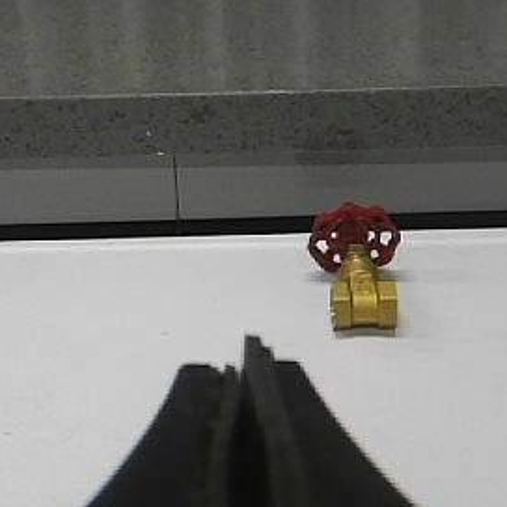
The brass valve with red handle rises 40 millimetres from the table.
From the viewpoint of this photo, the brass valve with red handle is 515 millimetres away.
